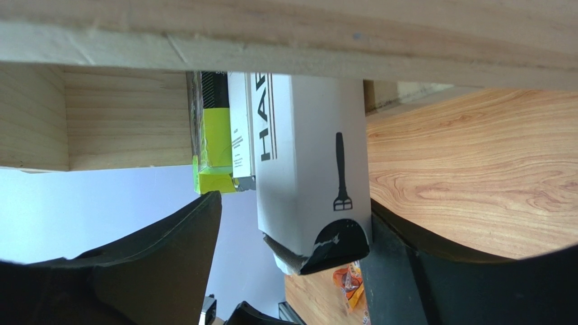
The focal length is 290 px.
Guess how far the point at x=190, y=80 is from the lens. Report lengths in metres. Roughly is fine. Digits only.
0.36
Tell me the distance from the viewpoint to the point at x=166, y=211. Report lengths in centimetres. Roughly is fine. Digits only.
83
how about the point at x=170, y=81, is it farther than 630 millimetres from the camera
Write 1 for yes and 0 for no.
0
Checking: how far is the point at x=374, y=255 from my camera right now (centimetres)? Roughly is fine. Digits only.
11
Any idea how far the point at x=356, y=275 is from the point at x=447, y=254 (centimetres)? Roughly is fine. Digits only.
43
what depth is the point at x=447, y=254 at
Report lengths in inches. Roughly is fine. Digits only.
3
